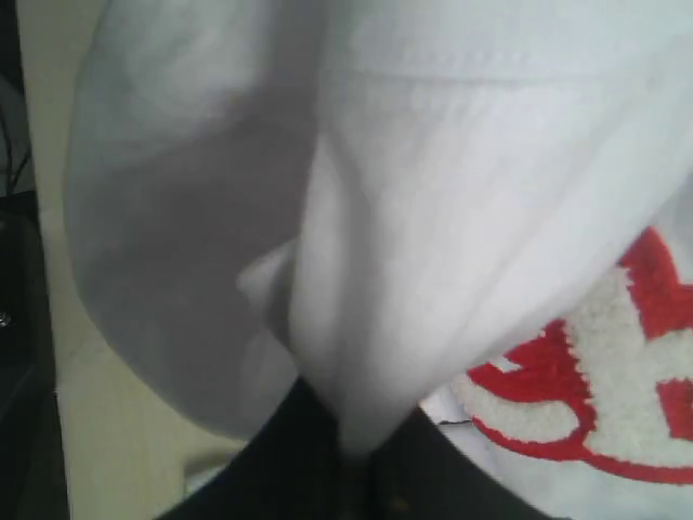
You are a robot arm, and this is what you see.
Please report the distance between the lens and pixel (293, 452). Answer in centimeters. 7.6 cm
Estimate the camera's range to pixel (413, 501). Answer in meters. 0.064 m
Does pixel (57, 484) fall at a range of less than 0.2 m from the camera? No
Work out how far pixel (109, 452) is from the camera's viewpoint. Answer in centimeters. 28.2 cm
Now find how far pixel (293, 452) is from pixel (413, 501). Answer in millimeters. 20 mm
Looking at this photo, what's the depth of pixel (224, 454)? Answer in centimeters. 28.0 cm
